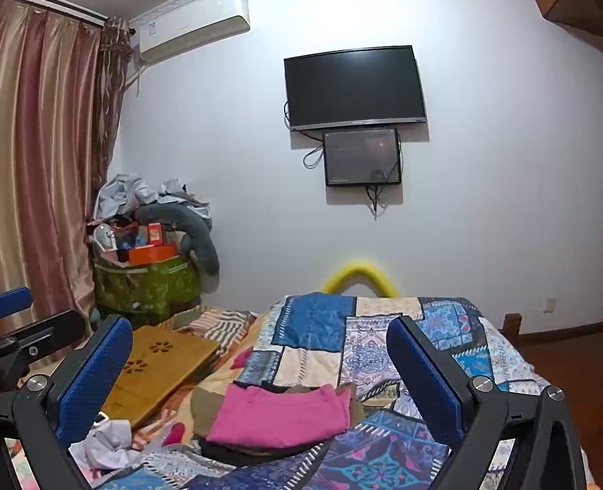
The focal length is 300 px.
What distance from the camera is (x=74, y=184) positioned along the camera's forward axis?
5.053 feet

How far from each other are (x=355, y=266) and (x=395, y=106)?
34.51 inches

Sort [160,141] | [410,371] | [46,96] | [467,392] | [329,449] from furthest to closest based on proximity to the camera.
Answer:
[160,141] → [46,96] → [329,449] → [410,371] → [467,392]

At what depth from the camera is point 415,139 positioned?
4.807 feet

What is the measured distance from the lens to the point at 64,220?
4.788ft

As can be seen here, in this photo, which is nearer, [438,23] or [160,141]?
[438,23]

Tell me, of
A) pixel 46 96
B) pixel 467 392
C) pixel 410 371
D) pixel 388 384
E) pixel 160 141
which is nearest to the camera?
pixel 467 392

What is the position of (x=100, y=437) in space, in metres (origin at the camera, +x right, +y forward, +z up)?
(-0.386, 0.421, -0.399)

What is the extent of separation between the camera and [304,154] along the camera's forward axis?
1.64 meters

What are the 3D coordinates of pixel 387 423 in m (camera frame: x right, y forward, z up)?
(0.152, 0.430, -0.295)

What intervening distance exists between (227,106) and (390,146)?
1005mm

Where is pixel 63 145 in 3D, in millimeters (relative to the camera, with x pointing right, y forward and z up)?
(-1498, 1427, 642)

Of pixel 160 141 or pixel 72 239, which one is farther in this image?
pixel 160 141

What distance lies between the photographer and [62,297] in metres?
1.33

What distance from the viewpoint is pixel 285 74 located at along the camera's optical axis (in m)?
1.50

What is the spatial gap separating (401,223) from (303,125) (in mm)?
733

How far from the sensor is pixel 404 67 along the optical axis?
1339 millimetres

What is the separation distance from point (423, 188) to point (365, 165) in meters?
0.34

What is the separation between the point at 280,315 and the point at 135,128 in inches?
73.38

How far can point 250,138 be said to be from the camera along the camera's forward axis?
5.573 feet

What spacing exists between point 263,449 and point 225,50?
2.05 metres

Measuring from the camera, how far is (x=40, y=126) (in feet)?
3.91

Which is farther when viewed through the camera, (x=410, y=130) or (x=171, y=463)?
(x=410, y=130)
